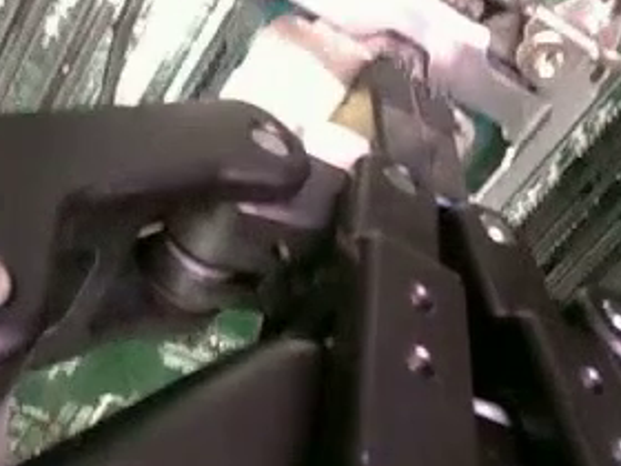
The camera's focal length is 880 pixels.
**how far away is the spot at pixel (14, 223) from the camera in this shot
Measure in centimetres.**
approximately 7.8 centimetres

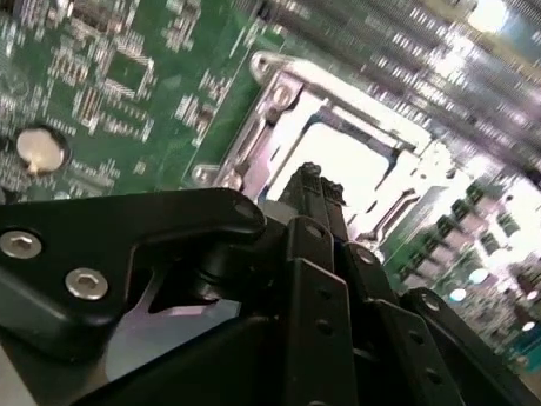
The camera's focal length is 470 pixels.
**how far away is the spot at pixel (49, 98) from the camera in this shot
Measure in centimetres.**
approximately 19.6 centimetres

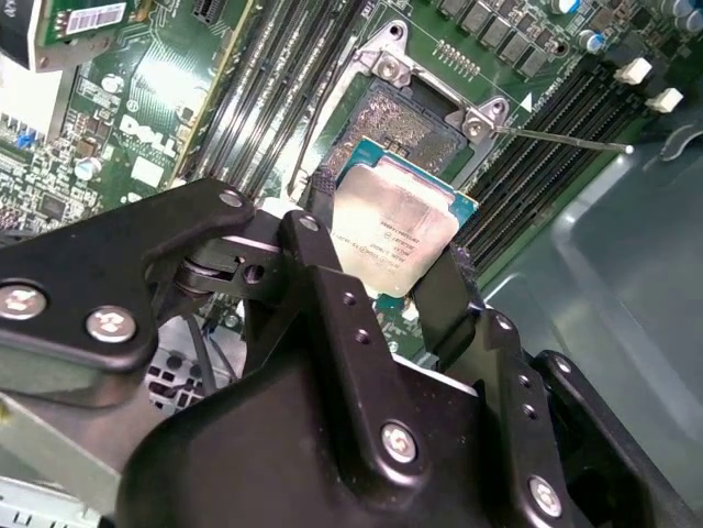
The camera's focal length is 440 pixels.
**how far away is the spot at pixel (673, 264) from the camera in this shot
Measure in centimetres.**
approximately 16.0 centimetres

